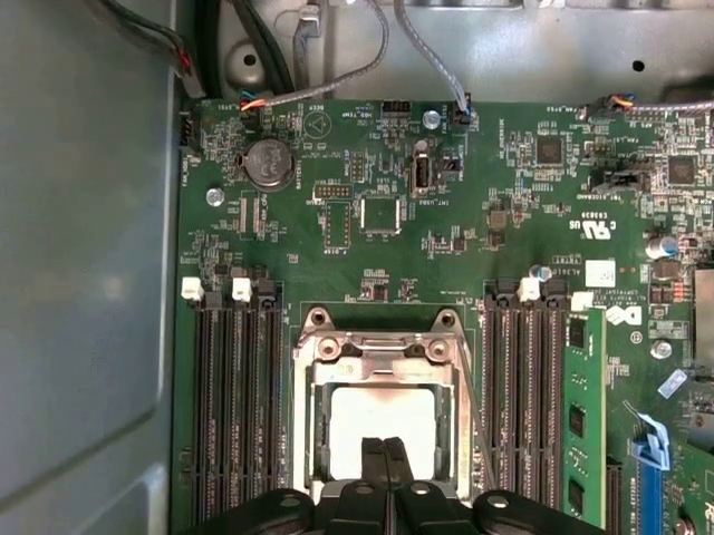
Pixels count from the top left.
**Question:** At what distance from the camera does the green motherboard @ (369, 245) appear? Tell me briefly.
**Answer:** About 19.2 cm from the camera.

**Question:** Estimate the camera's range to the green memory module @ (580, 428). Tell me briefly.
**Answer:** Its depth is about 16.9 cm.

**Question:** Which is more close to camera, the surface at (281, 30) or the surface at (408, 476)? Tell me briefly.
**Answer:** It's the surface at (408, 476).

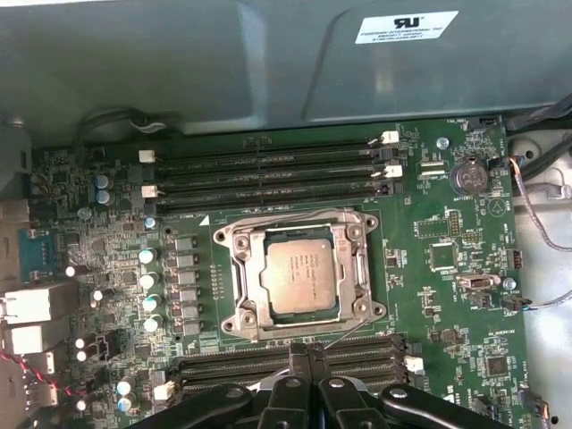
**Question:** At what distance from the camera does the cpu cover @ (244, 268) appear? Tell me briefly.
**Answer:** About 21.3 cm from the camera.

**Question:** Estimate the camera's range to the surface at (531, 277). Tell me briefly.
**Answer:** Its depth is about 24.4 cm.

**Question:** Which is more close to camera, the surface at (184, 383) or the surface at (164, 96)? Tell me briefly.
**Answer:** It's the surface at (164, 96).

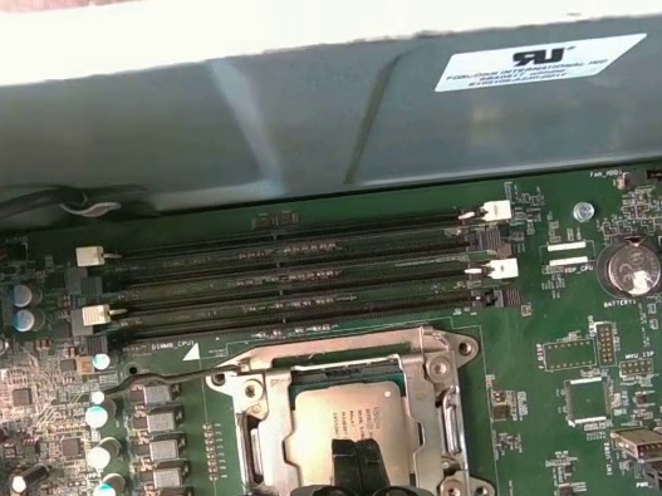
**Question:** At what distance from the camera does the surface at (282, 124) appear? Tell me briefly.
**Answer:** About 10.4 cm from the camera.

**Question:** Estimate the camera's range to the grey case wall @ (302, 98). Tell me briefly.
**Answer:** Its depth is about 8.9 cm.

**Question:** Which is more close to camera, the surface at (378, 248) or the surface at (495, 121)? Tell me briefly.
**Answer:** It's the surface at (495, 121).

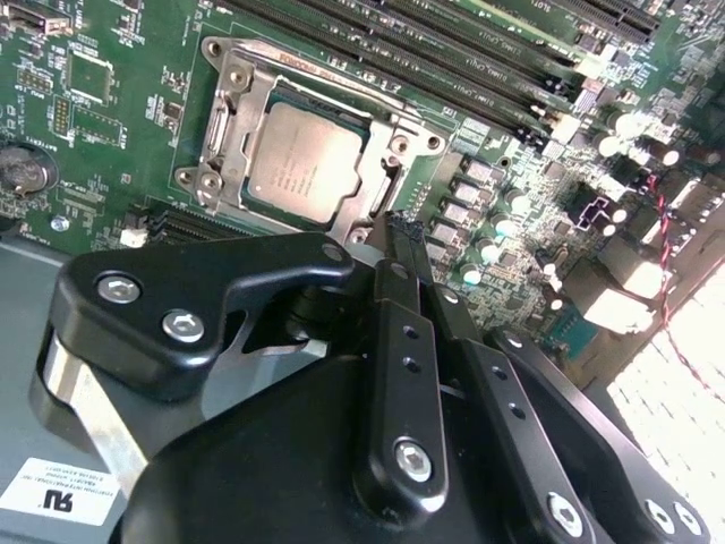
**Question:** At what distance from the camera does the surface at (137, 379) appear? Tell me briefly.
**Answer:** About 6.9 cm from the camera.

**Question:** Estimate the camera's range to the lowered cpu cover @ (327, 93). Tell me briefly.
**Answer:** Its depth is about 17.7 cm.

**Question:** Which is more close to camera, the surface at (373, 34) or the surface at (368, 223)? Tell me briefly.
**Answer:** It's the surface at (373, 34).

